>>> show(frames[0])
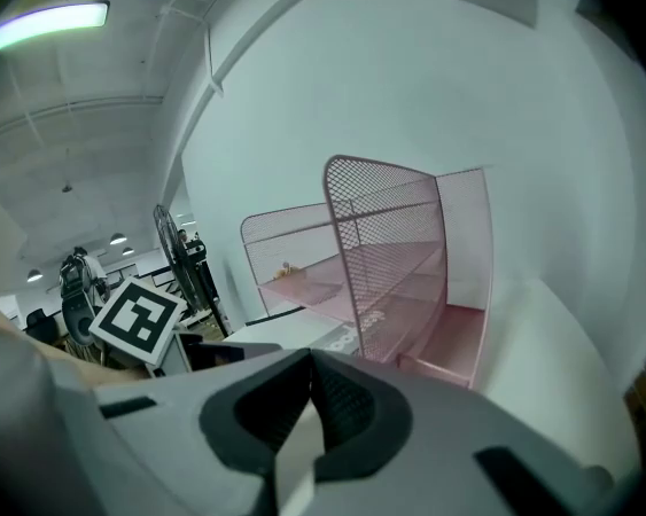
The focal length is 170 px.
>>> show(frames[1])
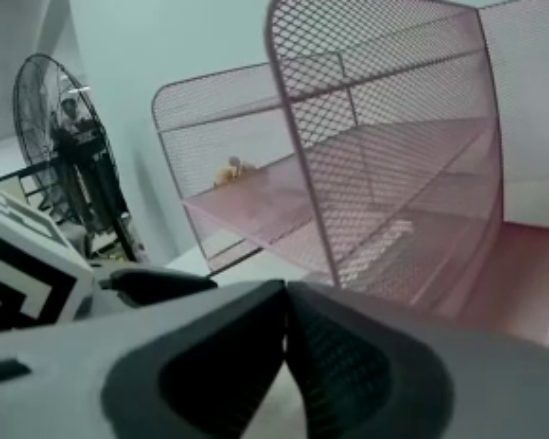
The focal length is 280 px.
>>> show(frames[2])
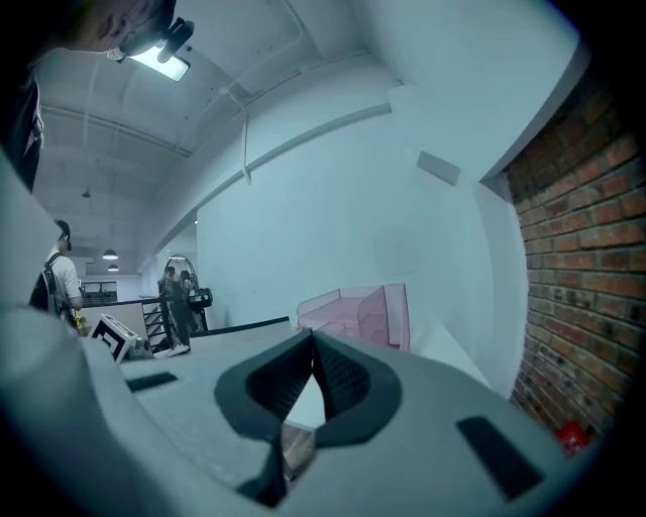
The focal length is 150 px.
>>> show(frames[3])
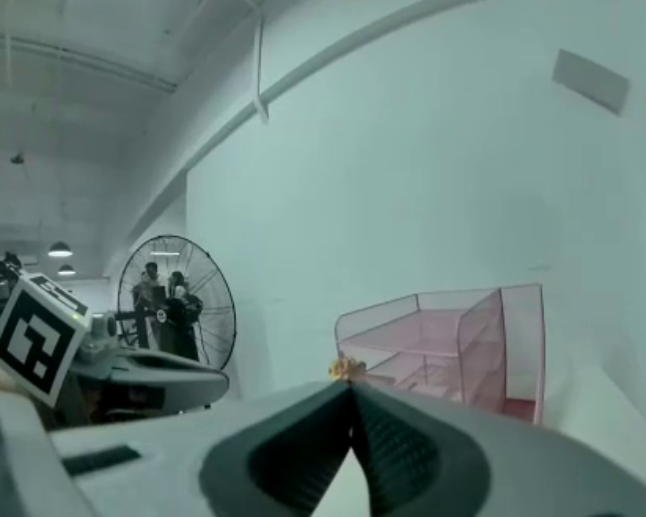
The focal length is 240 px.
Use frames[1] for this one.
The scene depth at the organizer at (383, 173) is 5.6 inches.
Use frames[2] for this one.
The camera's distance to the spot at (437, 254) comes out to 25.1 inches.
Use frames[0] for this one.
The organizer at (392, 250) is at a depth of 6.5 inches.
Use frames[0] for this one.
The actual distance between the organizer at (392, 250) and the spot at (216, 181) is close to 51.2 inches.
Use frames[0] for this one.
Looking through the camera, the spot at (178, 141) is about 47.6 inches away.
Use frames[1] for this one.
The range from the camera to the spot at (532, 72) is 8.1 inches.
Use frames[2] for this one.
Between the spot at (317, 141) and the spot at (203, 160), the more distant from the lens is the spot at (203, 160).
